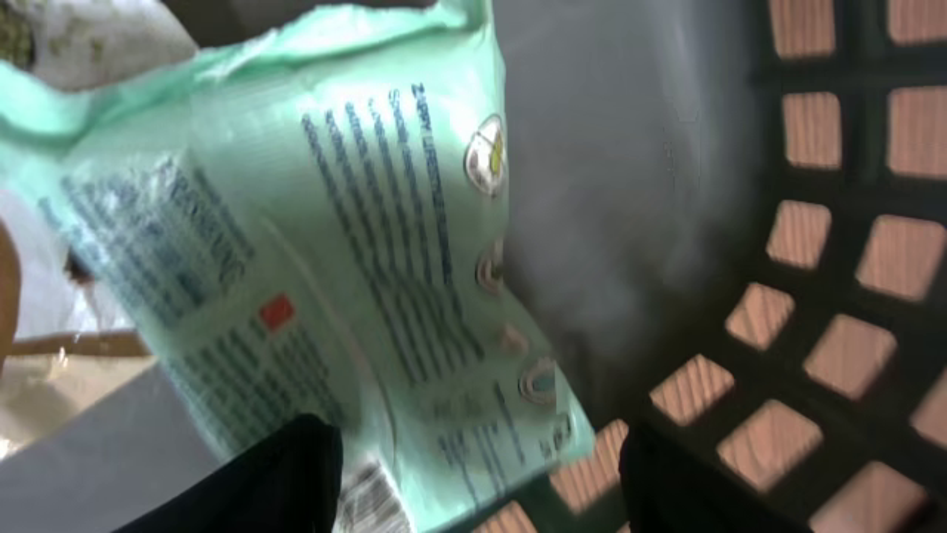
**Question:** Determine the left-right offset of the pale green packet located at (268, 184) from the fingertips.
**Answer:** Left 2.9 cm.

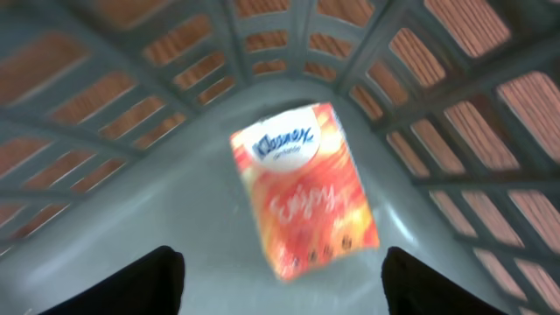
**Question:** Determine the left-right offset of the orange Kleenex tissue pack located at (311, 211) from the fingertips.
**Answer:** Right 1.5 cm.

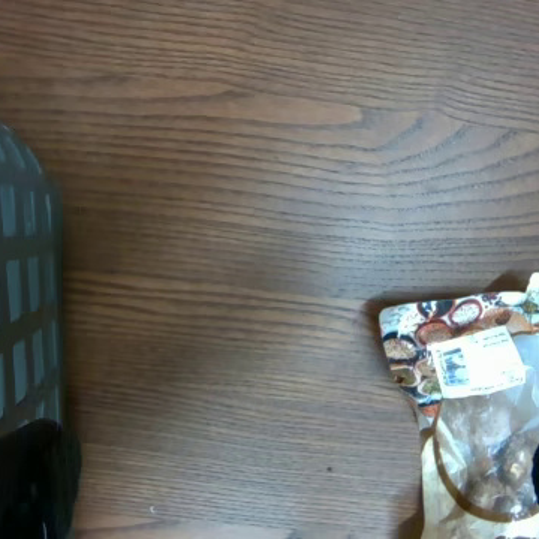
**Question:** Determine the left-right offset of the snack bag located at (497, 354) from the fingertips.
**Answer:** Right 11.5 cm.

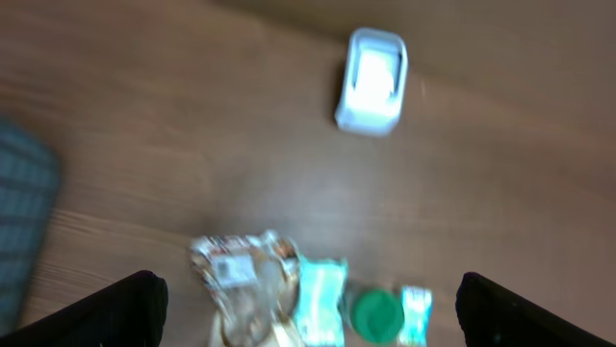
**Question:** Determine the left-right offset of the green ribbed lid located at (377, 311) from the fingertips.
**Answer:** Right 8.6 cm.

